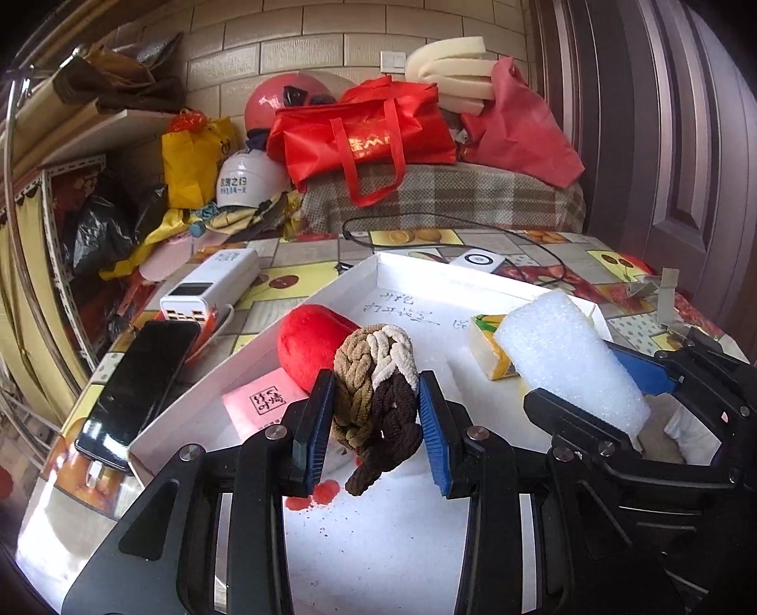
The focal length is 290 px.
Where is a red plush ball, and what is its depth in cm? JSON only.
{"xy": [308, 341], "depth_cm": 15.5}
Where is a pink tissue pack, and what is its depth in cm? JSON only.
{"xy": [260, 402], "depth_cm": 15.0}
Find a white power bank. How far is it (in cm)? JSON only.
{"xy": [213, 289], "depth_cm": 26.6}
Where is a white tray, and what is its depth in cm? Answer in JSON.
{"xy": [426, 275], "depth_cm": 29.5}
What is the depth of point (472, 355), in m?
0.228
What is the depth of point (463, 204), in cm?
61.1
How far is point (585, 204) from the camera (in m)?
0.628
